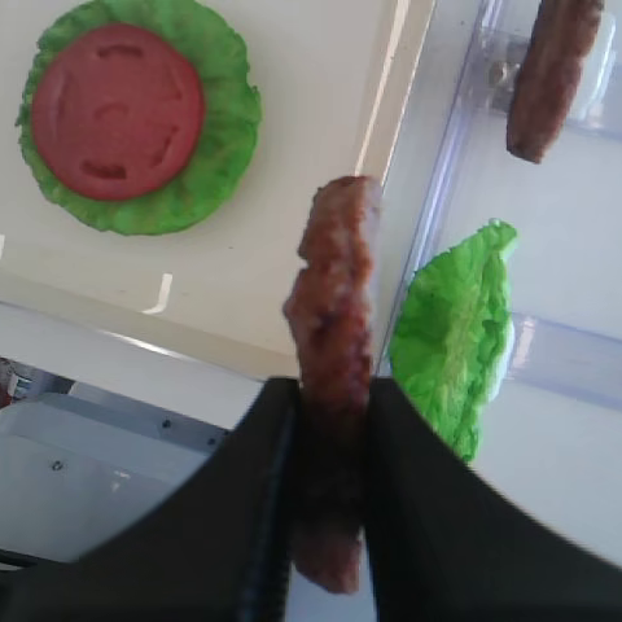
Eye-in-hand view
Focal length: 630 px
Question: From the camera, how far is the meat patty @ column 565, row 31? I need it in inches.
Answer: 8.4 in

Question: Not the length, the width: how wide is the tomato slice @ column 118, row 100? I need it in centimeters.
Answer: 8.2 cm

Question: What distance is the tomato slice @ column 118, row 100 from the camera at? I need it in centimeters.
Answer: 30.2 cm

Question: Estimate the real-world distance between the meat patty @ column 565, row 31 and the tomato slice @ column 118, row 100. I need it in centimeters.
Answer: 20.0 cm

